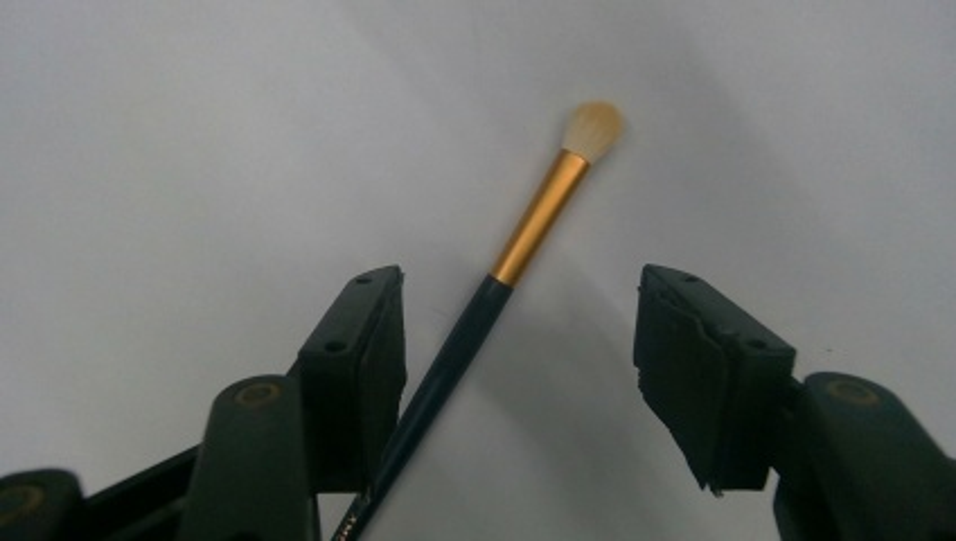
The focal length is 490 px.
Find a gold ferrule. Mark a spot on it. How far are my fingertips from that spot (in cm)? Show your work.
Where the fingertips would meet: at (515, 299), depth ≈ 11.2 cm
Gold ferrule: at (569, 167), depth ≈ 11.5 cm
Forward = object depth - fingertip depth = 11.5 - 11.2 = 0.3 cm
Right of the fingertips ≈ 1.3 cm
Down from the fingertips ≈ -3.1 cm
Straight-line distance = √(forward² + right² + down²) = √(0.3² + 1.3² + (-3.1)²) = 3.4 cm
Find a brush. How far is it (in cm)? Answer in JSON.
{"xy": [596, 127], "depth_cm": 11.4}
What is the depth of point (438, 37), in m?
0.119
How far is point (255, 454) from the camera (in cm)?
5.4
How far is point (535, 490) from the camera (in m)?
0.129
